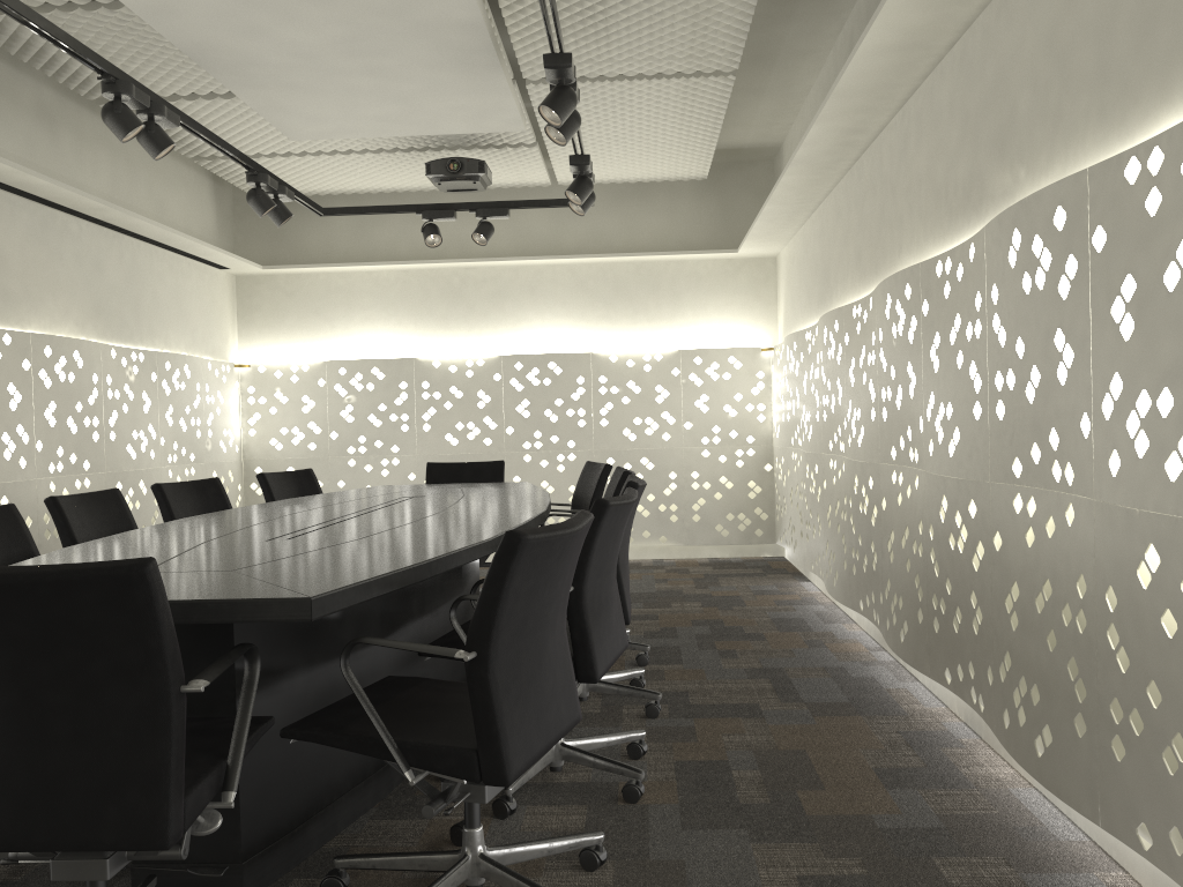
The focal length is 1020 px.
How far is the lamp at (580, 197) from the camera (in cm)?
461.7
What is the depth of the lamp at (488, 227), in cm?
533.5
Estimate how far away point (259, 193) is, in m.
4.44
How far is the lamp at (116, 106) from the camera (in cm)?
330.0
